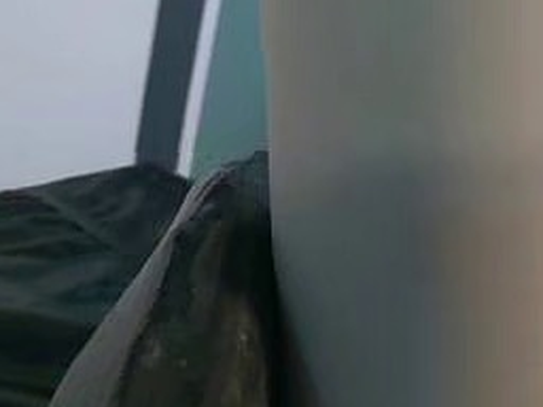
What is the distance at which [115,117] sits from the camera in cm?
87.2

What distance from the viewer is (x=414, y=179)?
0.198 feet

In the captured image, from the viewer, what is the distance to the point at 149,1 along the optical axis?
85.7 cm

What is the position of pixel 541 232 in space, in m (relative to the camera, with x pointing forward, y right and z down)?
(0.059, 0.019, 0.002)

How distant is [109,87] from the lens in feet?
2.81

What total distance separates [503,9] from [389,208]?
16 millimetres

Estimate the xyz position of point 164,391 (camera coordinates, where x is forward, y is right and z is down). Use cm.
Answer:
(5.9, -0.7, 1.2)

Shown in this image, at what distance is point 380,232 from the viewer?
0.06 m

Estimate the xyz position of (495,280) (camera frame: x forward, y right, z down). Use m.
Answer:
(0.060, 0.016, 0.005)

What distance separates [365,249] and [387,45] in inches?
0.59

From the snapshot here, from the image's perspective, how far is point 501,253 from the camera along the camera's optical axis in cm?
6.0

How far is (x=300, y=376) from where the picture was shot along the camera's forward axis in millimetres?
72

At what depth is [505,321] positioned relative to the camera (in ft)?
0.20

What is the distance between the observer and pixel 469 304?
6.1cm
